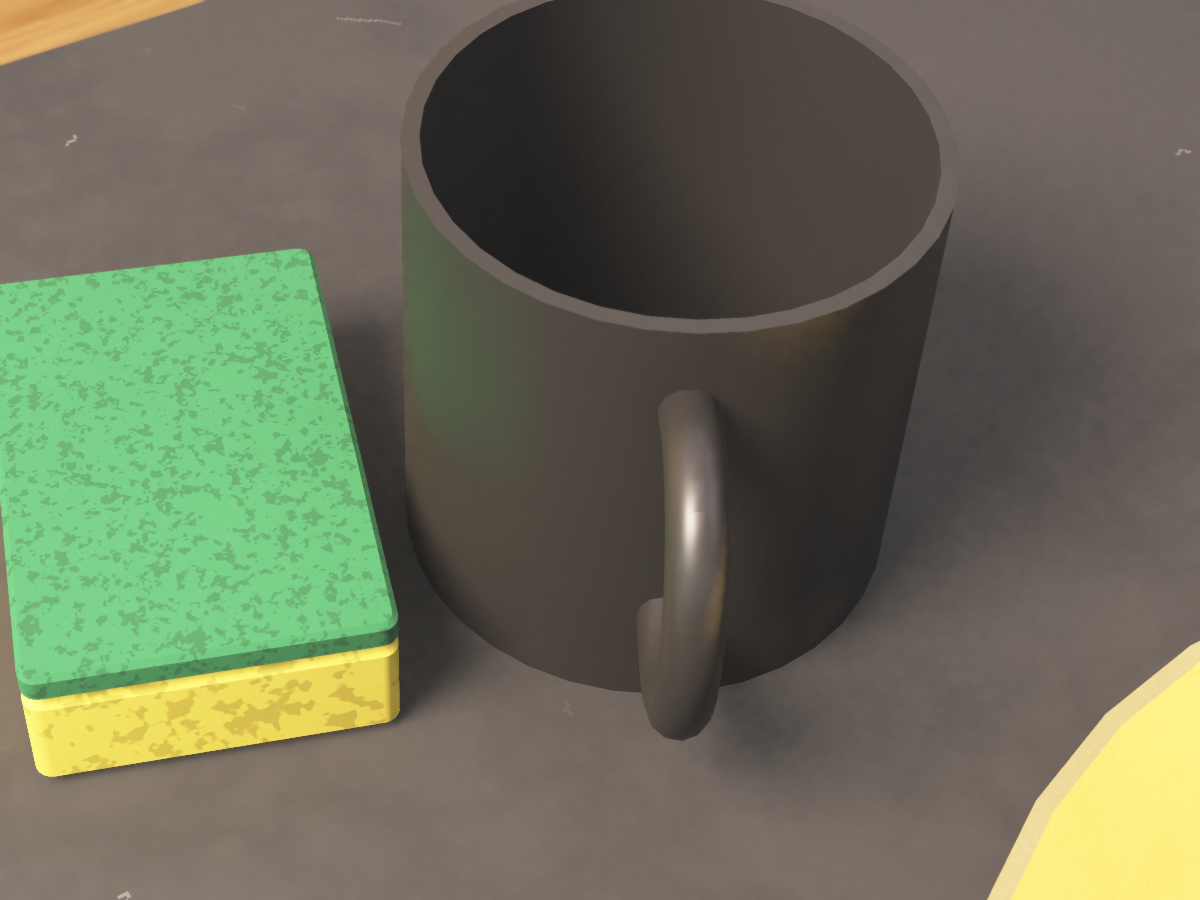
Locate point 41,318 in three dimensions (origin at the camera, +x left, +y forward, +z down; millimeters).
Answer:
(103, 424, -24)

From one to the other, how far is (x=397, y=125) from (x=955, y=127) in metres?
0.126

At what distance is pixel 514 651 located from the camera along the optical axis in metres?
0.410

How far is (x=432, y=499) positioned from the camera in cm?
40.4

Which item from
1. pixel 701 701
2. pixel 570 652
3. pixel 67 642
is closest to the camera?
pixel 701 701

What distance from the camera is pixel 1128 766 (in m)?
0.354

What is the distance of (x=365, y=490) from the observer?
1.312 ft

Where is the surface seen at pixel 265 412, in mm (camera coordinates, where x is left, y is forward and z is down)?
(60, 411, -7)

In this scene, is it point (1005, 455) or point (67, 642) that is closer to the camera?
point (67, 642)

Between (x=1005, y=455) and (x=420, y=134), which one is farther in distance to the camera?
(x=1005, y=455)

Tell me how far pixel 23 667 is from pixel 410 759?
0.223ft

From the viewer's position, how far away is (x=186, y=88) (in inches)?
20.38

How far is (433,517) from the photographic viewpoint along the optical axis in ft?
1.336

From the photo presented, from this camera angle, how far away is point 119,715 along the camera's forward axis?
1.244 feet

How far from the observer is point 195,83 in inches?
20.43

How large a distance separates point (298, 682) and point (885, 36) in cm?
24.2

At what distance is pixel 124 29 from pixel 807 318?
9.62 inches
